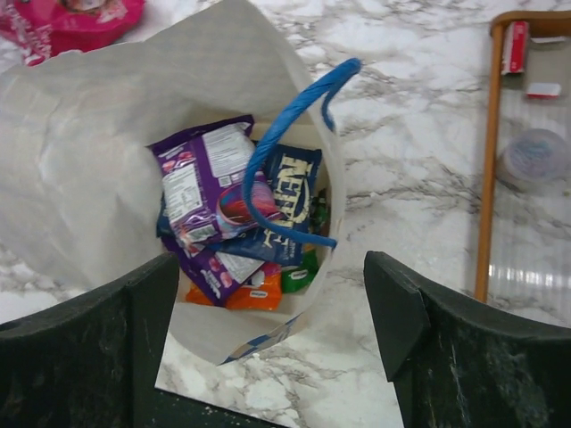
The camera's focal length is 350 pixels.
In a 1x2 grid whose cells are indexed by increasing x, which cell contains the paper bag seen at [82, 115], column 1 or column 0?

Column 0

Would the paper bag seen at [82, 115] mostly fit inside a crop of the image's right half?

No

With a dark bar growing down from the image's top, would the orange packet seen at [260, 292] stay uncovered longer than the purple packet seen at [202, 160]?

Yes

